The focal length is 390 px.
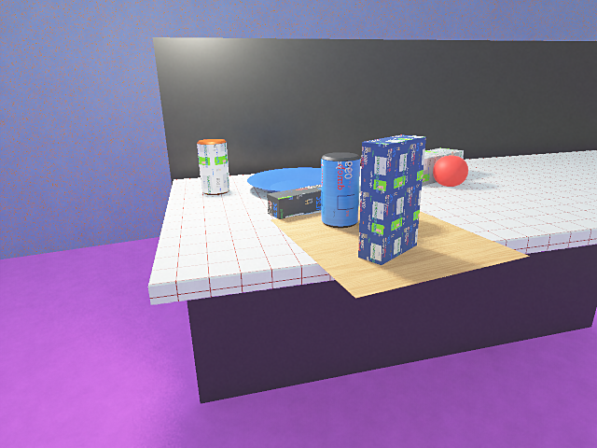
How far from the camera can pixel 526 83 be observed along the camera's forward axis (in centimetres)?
130.2

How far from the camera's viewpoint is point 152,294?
1.632 ft

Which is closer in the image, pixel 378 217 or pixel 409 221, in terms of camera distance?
pixel 378 217

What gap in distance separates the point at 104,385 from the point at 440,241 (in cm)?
142.7

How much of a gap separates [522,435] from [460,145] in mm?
956

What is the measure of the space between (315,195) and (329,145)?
1.590 feet

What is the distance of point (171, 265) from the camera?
1.796ft

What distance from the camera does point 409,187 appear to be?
540 mm

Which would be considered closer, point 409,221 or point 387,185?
point 387,185

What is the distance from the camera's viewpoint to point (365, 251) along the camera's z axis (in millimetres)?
547

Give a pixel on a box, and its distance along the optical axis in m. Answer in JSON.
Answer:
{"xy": [390, 196], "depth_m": 0.509}

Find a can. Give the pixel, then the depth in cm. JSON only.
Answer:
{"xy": [214, 166], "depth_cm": 88.1}

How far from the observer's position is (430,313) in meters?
1.517

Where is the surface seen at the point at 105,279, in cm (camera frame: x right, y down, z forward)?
(-114.9, 33.1, 232.2)

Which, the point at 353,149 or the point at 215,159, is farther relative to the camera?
the point at 353,149

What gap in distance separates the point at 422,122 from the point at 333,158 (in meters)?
0.734

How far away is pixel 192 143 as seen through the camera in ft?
3.616

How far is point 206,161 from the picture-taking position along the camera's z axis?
877mm

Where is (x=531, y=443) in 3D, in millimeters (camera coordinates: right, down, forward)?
(723, 682, 1209)
